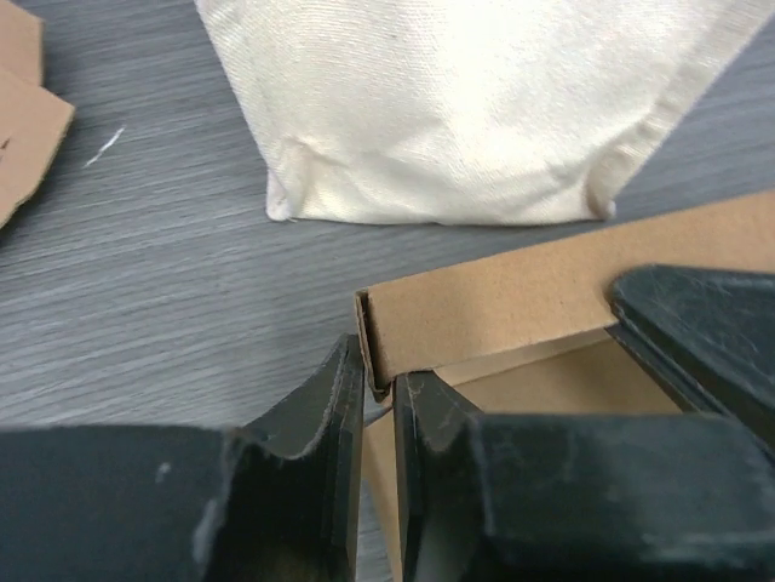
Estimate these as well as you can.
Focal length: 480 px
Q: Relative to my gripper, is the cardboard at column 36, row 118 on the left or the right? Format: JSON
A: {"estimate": "left"}
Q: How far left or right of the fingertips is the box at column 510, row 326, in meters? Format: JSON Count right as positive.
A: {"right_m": 0.030}
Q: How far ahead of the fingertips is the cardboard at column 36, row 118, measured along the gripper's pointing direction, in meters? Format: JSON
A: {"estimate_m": 0.092}
